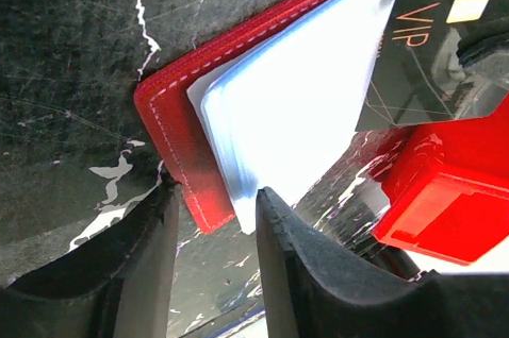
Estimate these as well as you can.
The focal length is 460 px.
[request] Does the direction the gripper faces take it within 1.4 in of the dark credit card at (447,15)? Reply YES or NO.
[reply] NO
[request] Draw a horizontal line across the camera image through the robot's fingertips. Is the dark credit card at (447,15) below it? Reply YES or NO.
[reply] NO
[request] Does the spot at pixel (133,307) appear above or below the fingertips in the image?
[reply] below
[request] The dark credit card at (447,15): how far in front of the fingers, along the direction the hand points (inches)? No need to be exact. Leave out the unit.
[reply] 1
